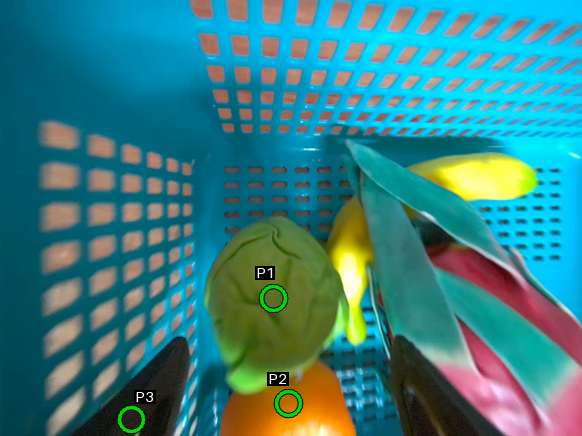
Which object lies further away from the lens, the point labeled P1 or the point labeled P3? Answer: point labeled P1
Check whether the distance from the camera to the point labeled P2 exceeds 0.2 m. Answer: Nope.
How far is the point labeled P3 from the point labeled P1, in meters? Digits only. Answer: 0.055
